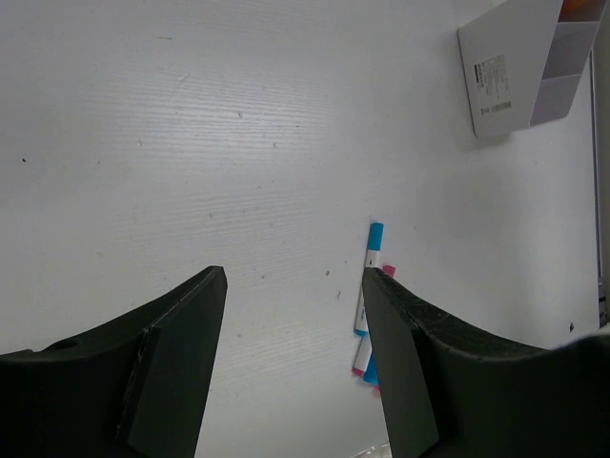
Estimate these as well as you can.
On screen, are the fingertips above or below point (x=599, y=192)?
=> below
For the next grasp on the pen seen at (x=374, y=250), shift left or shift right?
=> right
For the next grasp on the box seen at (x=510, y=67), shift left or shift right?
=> right
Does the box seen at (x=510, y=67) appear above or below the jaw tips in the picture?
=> above
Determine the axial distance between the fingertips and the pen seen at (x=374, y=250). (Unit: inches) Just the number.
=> 6.2
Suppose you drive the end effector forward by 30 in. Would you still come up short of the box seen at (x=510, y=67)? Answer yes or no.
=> no
